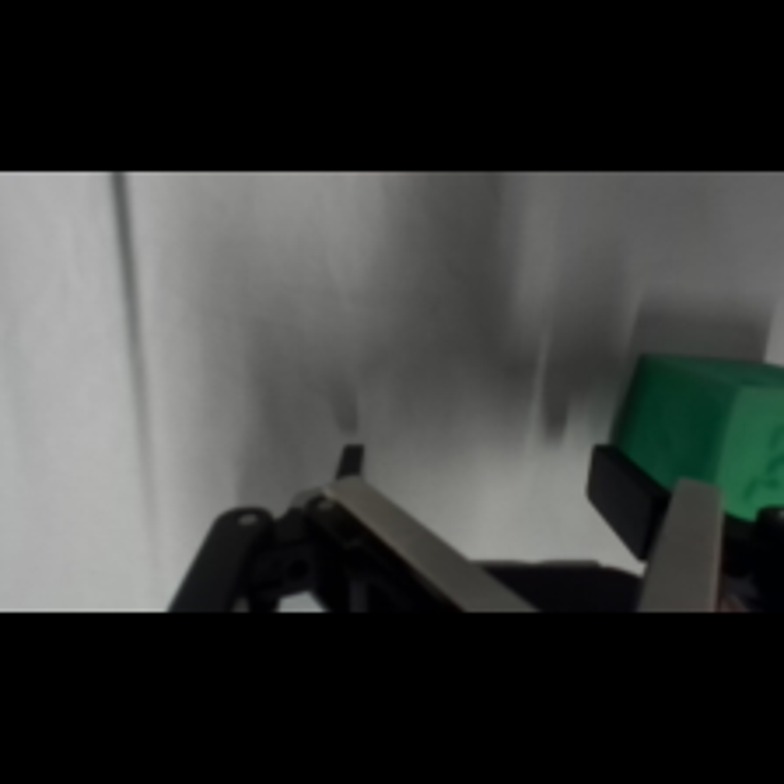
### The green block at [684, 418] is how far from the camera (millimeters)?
150 millimeters.

